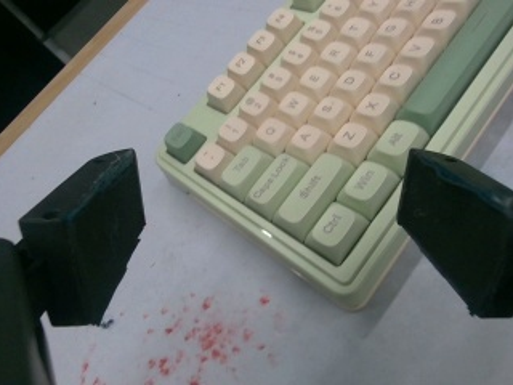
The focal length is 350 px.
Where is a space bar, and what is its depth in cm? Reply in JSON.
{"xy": [441, 89], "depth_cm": 15.2}
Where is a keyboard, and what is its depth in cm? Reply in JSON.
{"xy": [363, 81], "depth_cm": 17.0}
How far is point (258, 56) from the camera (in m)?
0.205
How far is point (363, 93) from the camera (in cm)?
17.0
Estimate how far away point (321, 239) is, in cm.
14.0
